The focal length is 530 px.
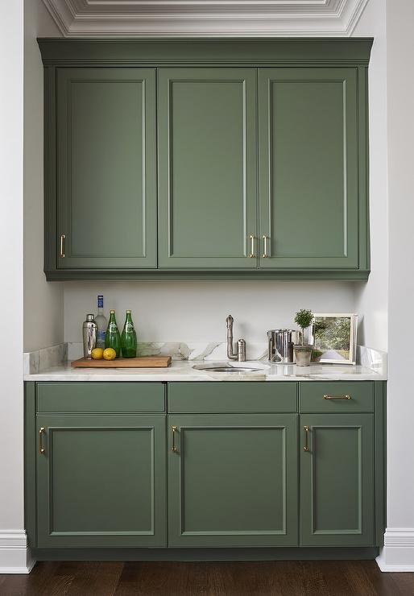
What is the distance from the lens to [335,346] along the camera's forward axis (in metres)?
2.84

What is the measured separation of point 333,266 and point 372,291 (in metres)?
0.24

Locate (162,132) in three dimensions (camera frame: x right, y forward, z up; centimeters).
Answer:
(-23, 272, 85)

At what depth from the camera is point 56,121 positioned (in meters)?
2.73

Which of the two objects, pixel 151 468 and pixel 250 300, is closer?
pixel 151 468

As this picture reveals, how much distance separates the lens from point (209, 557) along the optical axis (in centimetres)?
253

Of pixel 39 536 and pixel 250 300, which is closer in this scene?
pixel 39 536

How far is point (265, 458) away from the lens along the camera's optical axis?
2.47 m

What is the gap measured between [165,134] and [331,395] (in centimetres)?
155

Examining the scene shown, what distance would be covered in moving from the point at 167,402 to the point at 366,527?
1.10 metres

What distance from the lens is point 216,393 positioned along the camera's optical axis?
2463mm

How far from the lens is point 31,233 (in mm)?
2568

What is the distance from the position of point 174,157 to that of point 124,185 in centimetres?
30

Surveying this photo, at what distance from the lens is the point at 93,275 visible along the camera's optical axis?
9.11ft

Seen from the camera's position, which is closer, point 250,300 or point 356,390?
point 356,390

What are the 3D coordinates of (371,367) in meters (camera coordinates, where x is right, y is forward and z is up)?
(0.82, 2.62, -0.35)

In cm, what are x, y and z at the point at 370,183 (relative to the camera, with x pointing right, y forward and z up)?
(84, 271, 59)

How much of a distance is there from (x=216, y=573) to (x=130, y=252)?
5.24ft

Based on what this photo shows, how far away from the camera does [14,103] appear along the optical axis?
2.45 metres

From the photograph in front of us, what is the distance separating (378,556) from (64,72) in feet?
9.42

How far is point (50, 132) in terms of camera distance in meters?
2.72
